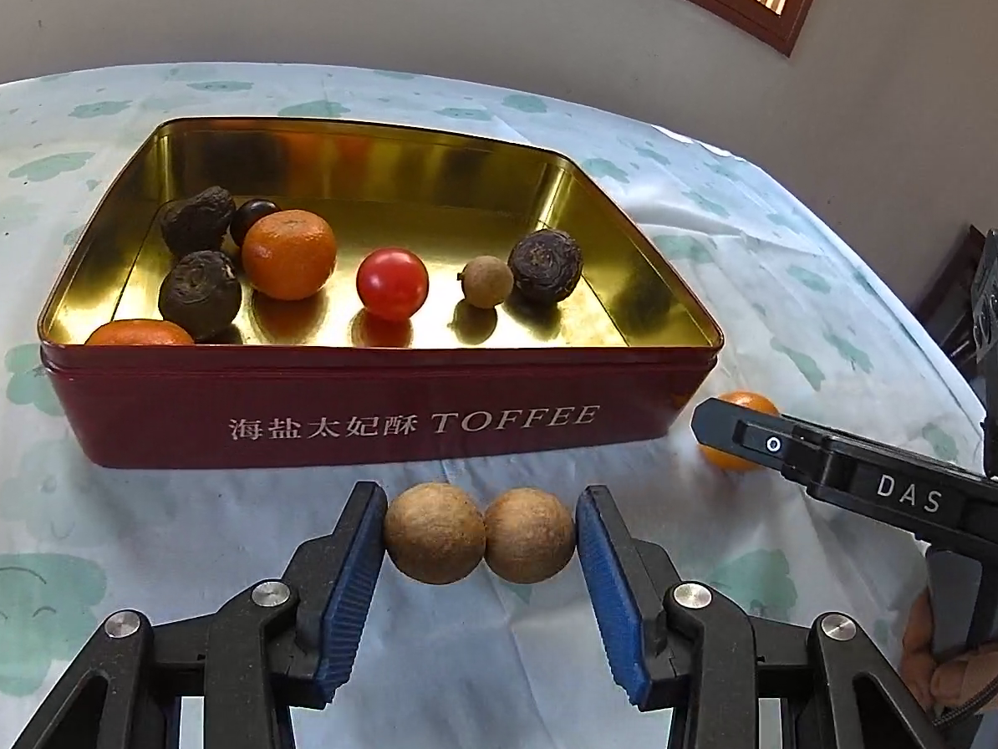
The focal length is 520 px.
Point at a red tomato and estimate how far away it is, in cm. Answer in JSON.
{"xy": [391, 281], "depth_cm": 20.1}
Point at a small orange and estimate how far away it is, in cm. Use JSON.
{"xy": [289, 250], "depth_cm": 19.2}
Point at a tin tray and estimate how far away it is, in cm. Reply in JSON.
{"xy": [308, 382], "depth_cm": 13.0}
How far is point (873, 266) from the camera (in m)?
1.252
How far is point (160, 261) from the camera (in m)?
0.204
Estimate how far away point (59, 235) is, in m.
0.198
